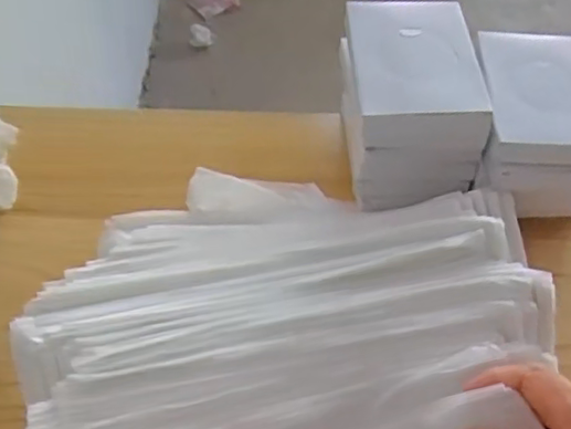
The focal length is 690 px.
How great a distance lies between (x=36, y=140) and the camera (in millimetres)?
553

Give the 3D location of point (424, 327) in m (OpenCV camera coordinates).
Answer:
(0.077, 0.063, 0.376)

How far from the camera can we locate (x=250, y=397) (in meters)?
0.36

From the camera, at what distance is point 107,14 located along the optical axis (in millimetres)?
1167

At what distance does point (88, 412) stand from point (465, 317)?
0.20 metres

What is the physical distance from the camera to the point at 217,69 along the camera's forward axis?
146.9 centimetres

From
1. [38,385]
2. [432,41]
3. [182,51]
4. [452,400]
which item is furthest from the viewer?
[182,51]

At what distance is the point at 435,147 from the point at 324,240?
10.5 cm

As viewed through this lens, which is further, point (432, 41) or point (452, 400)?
point (432, 41)

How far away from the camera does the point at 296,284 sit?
15.55 inches

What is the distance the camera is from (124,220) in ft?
1.60

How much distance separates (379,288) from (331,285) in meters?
0.03

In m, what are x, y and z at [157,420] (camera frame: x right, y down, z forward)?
(-0.064, 0.105, 0.355)

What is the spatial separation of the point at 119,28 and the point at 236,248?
880 millimetres

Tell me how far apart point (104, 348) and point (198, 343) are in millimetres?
48

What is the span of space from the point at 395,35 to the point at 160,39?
1.00 m

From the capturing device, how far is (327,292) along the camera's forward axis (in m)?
0.39

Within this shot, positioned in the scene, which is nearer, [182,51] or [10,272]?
[10,272]

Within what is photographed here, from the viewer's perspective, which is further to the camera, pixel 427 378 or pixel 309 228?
pixel 309 228

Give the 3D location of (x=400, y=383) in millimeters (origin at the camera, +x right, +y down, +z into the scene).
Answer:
(62, 91, 367)

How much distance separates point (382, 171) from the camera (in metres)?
0.48

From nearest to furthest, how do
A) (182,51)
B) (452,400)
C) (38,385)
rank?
(452,400), (38,385), (182,51)

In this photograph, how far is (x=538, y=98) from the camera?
1.528 ft
